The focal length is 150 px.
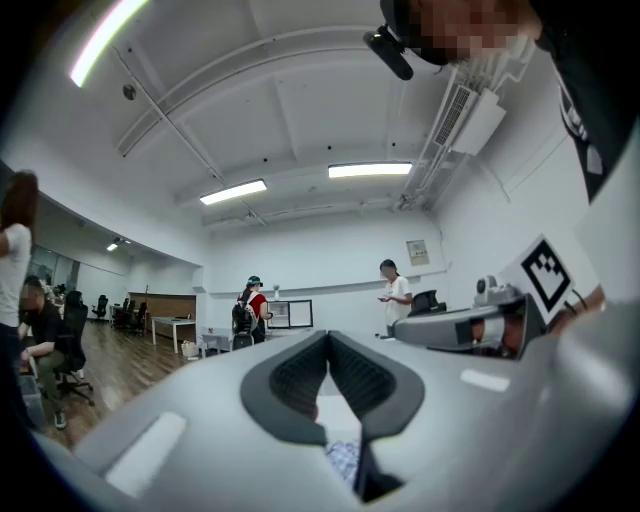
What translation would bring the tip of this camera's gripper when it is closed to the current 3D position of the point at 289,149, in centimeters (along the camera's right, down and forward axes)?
(-53.3, -169.0, 192.2)

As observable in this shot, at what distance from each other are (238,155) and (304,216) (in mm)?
1757

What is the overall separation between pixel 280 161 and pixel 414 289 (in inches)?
132.62

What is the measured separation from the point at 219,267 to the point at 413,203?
4692 millimetres

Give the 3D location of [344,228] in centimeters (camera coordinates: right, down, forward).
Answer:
(44.3, -55.2, 310.9)

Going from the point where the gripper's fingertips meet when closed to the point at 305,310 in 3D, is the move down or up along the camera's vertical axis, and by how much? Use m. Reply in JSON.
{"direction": "down", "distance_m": 0.841}

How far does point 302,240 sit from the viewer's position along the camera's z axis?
3.137 m

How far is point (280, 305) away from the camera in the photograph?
2435 mm

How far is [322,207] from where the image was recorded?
2.870 m

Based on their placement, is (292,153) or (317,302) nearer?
(292,153)

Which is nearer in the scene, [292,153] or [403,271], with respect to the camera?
[292,153]

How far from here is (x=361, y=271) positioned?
2.867 metres

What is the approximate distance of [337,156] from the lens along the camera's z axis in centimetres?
210.2

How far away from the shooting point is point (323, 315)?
2.788 metres

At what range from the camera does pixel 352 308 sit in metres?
2.766

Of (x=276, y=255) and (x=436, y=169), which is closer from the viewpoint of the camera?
(x=436, y=169)

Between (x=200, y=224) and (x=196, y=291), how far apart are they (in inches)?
65.97

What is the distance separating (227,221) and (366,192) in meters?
3.086

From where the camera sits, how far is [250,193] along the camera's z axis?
105.38 inches

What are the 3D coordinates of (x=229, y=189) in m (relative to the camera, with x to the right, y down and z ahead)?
(-1.364, -0.952, 1.887)

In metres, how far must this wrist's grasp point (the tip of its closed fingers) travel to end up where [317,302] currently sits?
2.890

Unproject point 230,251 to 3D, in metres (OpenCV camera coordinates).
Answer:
(-2.211, -0.079, 3.262)

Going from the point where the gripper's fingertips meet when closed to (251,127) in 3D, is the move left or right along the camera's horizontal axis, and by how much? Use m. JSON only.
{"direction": "left", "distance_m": 0.993}

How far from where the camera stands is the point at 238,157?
198.9 cm

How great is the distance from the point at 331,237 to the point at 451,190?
2.602m
